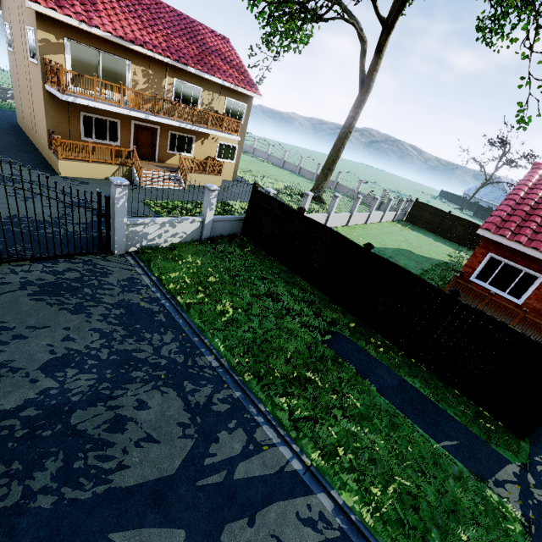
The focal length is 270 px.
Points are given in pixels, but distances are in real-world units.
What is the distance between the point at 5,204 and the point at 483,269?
19.5 meters

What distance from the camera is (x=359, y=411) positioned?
6.36 m

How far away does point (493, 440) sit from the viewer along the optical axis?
6.71 meters

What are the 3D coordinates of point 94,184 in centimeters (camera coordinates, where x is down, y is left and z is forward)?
(-452, 919, 1411)

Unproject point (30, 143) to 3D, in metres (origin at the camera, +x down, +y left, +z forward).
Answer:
(-7.90, 14.93, 16.80)

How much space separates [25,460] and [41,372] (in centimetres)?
163

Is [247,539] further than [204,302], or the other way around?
[204,302]

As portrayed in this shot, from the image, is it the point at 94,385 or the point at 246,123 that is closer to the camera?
the point at 94,385

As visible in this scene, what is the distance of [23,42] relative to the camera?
14.4 metres

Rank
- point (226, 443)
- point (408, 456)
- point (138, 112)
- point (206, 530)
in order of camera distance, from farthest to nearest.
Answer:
point (138, 112) → point (408, 456) → point (226, 443) → point (206, 530)

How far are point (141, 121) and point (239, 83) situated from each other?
758cm

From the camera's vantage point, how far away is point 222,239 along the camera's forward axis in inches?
476

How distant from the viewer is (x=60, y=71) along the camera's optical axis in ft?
36.8

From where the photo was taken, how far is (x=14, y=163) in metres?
13.5

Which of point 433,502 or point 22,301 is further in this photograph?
point 22,301

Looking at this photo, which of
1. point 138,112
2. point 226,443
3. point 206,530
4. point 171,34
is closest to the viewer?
point 206,530

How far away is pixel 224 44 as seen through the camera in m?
20.9

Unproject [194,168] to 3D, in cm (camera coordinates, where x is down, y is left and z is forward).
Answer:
(-703, 528, 1866)

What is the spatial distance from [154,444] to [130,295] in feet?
13.9

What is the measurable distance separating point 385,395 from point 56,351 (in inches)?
303

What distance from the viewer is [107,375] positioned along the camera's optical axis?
5492 mm

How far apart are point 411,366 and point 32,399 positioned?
9.18 meters

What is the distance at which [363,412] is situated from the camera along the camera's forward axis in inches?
252
